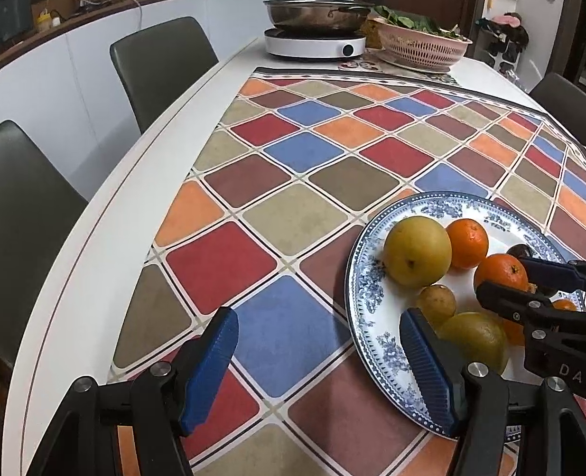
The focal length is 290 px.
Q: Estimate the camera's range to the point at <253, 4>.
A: 1.316 m
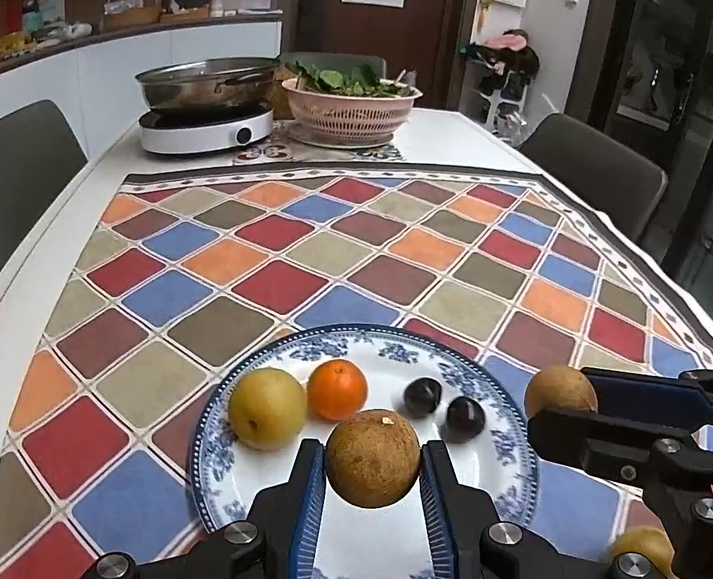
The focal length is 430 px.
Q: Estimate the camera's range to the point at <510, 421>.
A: 0.271 m
